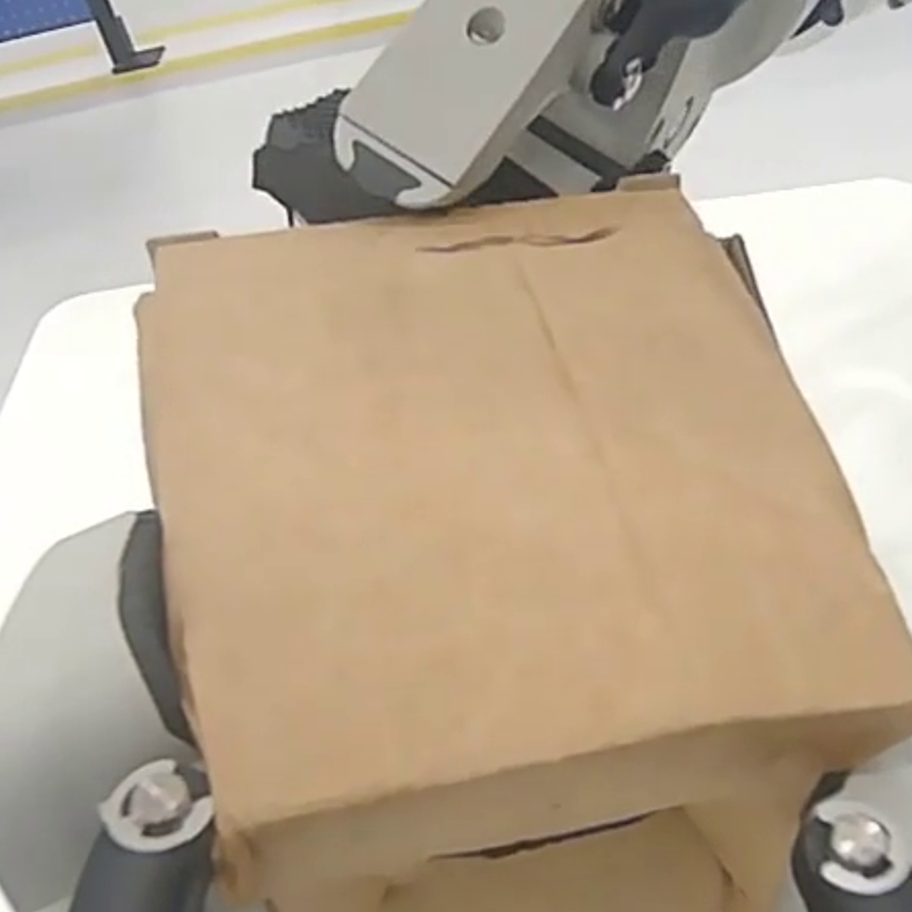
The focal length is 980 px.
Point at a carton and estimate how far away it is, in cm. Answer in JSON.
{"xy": [520, 530], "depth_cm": 10.1}
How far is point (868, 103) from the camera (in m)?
2.012
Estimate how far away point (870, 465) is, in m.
0.467
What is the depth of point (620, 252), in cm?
12.6
